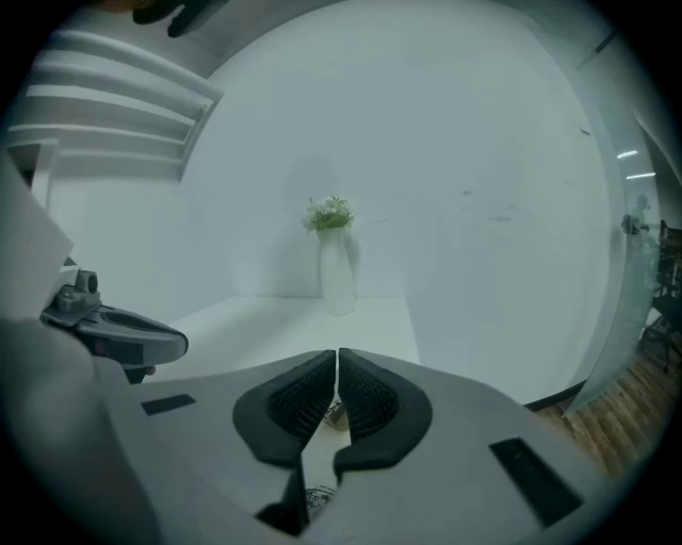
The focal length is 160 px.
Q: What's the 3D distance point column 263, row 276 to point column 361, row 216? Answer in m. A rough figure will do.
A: 0.47 metres
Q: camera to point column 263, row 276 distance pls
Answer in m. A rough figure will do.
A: 0.65 metres
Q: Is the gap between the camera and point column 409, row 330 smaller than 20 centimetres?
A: no
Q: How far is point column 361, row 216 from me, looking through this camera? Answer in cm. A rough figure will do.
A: 48 centimetres
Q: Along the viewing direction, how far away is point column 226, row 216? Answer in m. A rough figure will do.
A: 0.66 metres
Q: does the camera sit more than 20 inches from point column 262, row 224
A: yes
